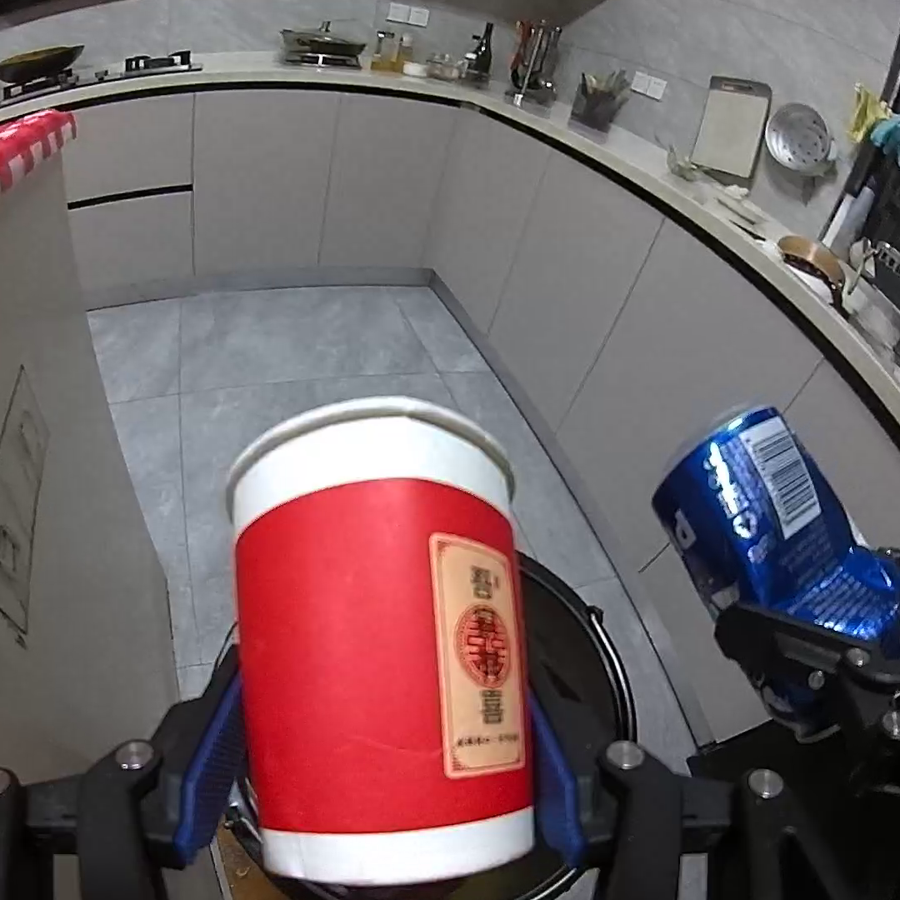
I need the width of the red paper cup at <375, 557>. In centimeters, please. 5.0 cm
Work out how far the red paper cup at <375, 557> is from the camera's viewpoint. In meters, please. 0.079 m
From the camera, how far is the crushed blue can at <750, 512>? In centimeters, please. 12.6 cm
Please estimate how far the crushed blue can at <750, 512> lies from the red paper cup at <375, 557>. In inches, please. 4.9 in
